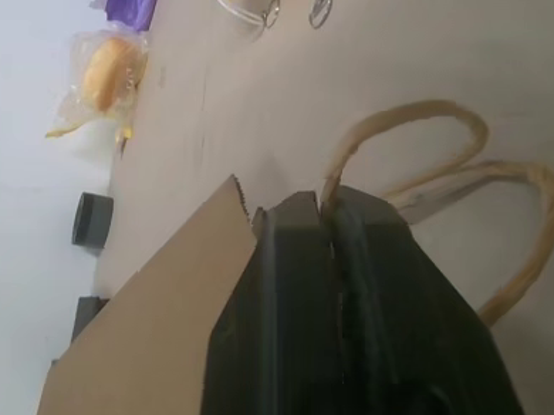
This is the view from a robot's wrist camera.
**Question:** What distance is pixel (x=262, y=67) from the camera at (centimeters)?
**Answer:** Around 28.9 cm

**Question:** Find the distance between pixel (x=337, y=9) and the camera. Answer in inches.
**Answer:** Around 8.8 in

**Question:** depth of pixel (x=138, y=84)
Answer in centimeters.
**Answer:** Around 63.9 cm

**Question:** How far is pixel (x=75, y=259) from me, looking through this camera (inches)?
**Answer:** Around 26.3 in

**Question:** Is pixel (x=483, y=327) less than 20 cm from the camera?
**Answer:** Yes

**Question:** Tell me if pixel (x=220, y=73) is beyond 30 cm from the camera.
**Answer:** Yes

